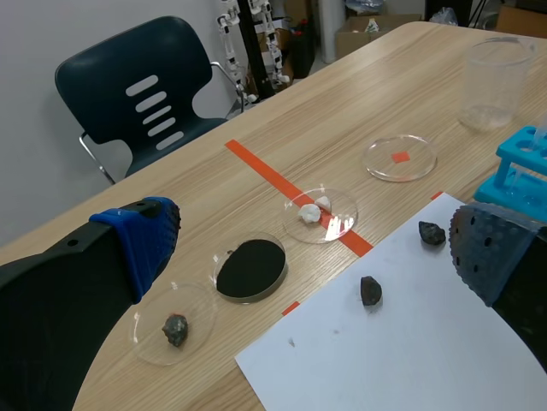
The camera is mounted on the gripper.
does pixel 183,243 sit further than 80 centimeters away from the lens no
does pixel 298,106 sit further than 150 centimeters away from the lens no
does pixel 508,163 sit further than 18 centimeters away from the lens yes
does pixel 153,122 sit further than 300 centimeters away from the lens no
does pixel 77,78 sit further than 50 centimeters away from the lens yes
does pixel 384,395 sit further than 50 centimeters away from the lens no
